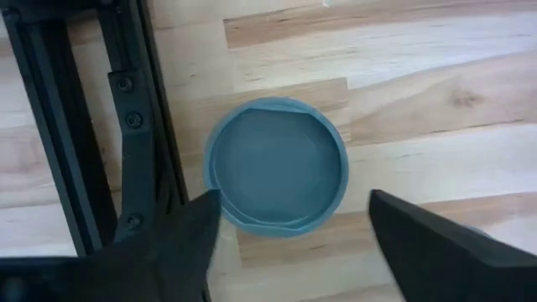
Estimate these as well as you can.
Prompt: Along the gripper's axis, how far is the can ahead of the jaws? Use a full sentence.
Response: The remaining forward travel before the fingers are even with the can is 2.0 cm.

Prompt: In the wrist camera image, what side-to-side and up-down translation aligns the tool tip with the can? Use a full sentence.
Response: For the TCP to aim directly at the can, the required in-plane correction is 0.7 cm to the left and 0.8 cm up.

